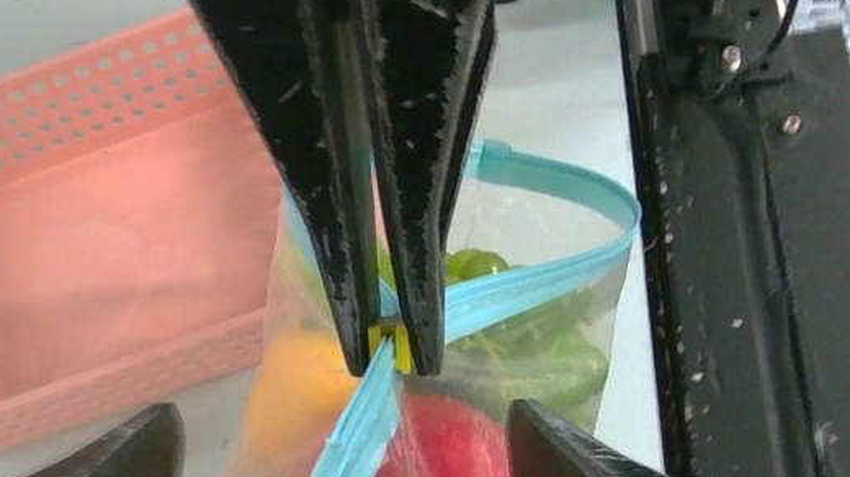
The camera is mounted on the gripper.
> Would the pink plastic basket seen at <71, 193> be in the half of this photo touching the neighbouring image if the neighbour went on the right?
no
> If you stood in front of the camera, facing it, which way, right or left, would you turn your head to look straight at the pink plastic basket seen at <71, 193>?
right
